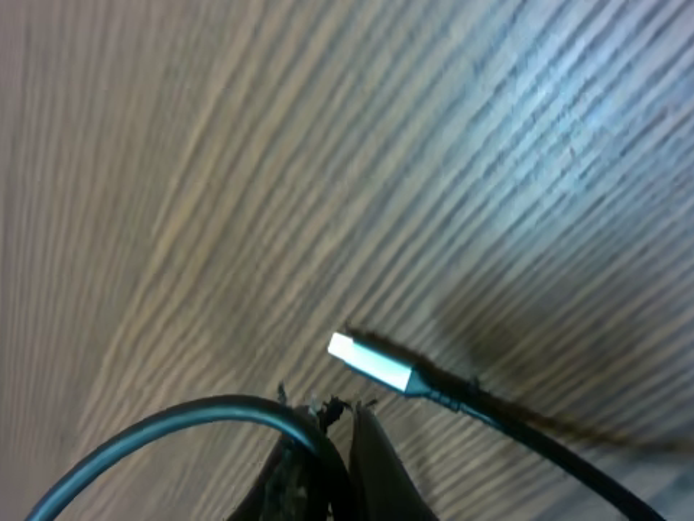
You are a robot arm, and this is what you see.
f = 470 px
depth separation the spot at column 346, row 267 to the spot at column 256, row 449 (millimeters) ... 48
camera range to the spot at column 6, row 436 (millimeters) ... 380
the spot at column 625, row 429 vs the spot at column 466, row 456 farther ... spot at column 466, row 456
the spot at column 113, row 264 depth estimate (millimeters) ... 223
the spot at column 529, row 188 z-depth (millimeters) ... 110
